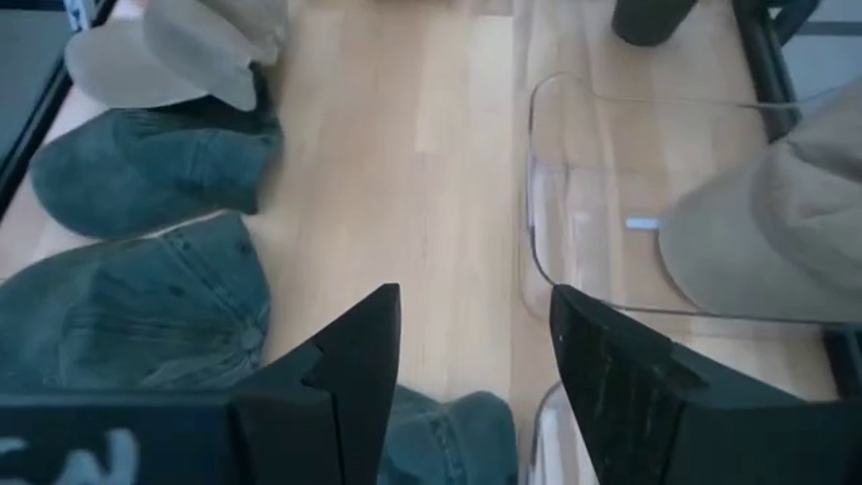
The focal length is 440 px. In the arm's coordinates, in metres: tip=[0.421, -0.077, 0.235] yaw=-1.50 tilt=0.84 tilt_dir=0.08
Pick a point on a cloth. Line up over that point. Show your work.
Cloth: at (450, 439)
Going straight down, the gripper lands at: (448, 411)
Offset right in the image ~ 0.001 m
Offset up in the image ~ -0.017 m
Image right, in the arm's axes = (cos(yaw), sin(yaw)) = (cos(-1.50), sin(-1.50)) = (0.071, -0.997)
Image up, in the arm's axes = (-sin(yaw), cos(yaw)) = (0.997, 0.071)
Move = offset right * image right + offset up * image up = 0.001 * (0.071, -0.997) + (-0.017) * (0.997, 0.071) = (-0.017, -0.002) m
Goal = tip + move = (0.421, -0.077) + (-0.017, -0.002) = (0.404, -0.079) m
Distance to move = sqrt((-0.017)**2 + (-0.002)**2) = 0.017 m
Lined up before the move (within 0.02 m)? 0.017 < 0.02, so yes
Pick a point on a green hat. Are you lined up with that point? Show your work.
Green hat: at (156, 166)
Going straight down, the gripper lands at: (448, 411)
Offset right in the image ~ -0.250 m
Offset up in the image ~ 0.196 m
Image right, in the arm's axes = (cos(yaw), sin(yaw)) = (cos(-1.50), sin(-1.50)) = (0.071, -0.997)
Image up, in the arm's axes = (-sin(yaw), cos(yaw)) = (0.997, 0.071)
Move = offset right * image right + offset up * image up = -0.250 * (0.071, -0.997) + 0.196 * (0.997, 0.071) = (0.178, 0.263) m
Goal = tip + move = (0.421, -0.077) + (0.178, 0.263) = (0.599, 0.186) m
Distance to move = sqrt(0.178**2 + 0.263**2) = 0.318 m
Lined up (within 0.02 m)? 0.318 >= 0.02, so no
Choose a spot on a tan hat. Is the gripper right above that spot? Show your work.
Tan hat: at (159, 59)
Going straight down, the gripper lands at: (448, 411)
Offset right in the image ~ -0.251 m
Offset up in the image ~ 0.281 m
Image right, in the arm's axes = (cos(yaw), sin(yaw)) = (cos(-1.50), sin(-1.50)) = (0.071, -0.997)
Image up, in the arm's axes = (-sin(yaw), cos(yaw)) = (0.997, 0.071)
Move = offset right * image right + offset up * image up = -0.251 * (0.071, -0.997) + 0.281 * (0.997, 0.071) = (0.262, 0.270) m
Goal = tip + move = (0.421, -0.077) + (0.262, 0.270) = (0.683, 0.193) m
Distance to move = sqrt(0.262**2 + 0.270**2) = 0.376 m
Lined up (within 0.02 m)? 0.376 >= 0.02, so no
